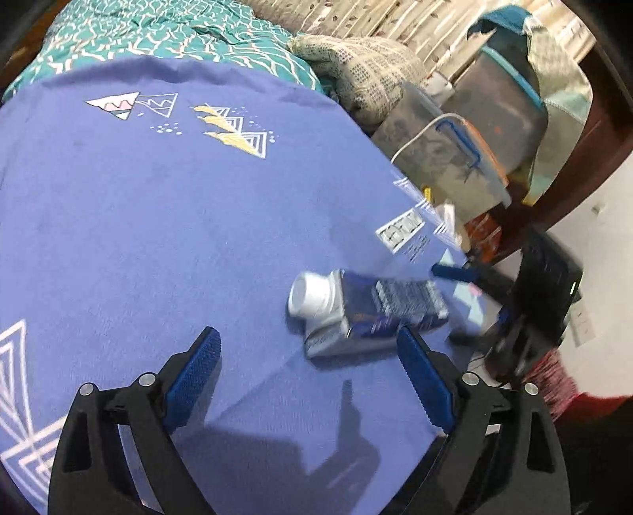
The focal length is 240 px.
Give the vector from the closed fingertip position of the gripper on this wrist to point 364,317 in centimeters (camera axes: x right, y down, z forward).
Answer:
(3.2, -0.5, 0.8)

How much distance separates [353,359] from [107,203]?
22.7 centimetres

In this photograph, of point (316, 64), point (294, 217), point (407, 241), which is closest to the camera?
point (294, 217)

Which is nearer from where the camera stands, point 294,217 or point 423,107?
point 294,217

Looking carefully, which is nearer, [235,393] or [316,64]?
[235,393]

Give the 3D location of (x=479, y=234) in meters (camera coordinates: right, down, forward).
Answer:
(1.002, -0.188, 1.181)

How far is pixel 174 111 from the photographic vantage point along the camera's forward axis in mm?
226

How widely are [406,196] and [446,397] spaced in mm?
424

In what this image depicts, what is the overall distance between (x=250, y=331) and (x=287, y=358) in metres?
0.031

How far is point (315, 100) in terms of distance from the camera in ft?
1.515

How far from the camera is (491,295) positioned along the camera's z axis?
217 mm

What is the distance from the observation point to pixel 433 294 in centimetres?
18.6

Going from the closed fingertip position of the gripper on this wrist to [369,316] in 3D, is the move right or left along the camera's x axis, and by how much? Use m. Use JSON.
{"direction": "right", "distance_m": 0.036}

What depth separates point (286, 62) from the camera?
524 mm

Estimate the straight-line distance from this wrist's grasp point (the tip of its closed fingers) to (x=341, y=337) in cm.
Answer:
1.9

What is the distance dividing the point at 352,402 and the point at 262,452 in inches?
3.01

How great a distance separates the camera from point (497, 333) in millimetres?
161

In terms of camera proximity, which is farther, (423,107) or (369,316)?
(423,107)

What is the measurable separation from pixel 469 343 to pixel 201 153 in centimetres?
30.5

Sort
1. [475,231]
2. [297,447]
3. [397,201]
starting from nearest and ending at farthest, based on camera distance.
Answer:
[297,447] → [397,201] → [475,231]

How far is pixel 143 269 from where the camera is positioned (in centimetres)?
12.8

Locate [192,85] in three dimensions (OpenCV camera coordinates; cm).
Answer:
(-19.8, -30.4, 28.8)

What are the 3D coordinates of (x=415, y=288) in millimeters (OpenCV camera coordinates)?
(83, 17, 179)

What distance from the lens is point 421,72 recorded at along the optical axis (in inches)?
26.08

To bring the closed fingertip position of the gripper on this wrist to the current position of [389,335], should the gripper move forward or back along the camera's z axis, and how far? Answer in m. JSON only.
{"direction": "forward", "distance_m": 0.022}

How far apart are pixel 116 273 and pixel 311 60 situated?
84.9cm

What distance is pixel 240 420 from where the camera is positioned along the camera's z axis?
0.115 metres
